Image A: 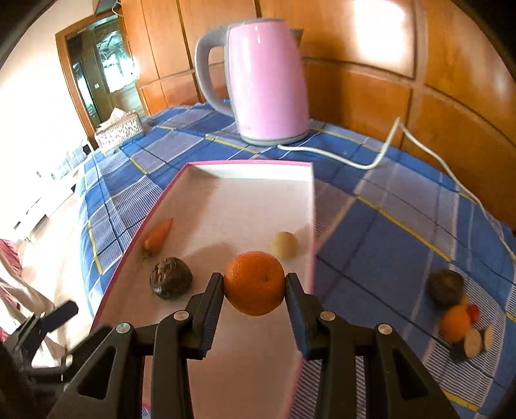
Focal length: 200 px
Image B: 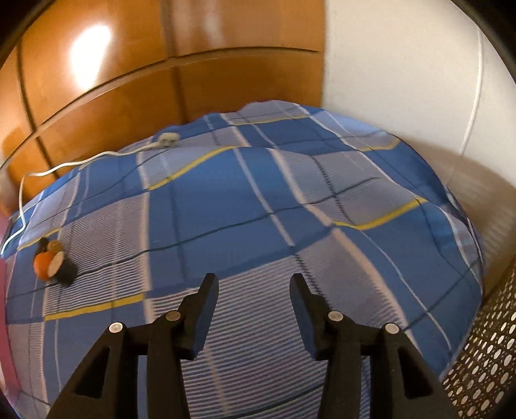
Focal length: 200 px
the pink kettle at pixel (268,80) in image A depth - 25.5cm
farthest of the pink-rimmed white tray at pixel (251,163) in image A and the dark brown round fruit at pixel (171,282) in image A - the pink-rimmed white tray
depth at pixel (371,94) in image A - 28.7cm
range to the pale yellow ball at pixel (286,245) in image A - 17.6cm
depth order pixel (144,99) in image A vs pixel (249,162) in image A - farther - pixel (144,99) in image A
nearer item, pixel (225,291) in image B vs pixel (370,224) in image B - pixel (225,291) in image B
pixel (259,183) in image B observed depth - 22.2cm
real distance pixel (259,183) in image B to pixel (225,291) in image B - 12.8cm
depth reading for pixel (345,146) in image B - 29.3cm
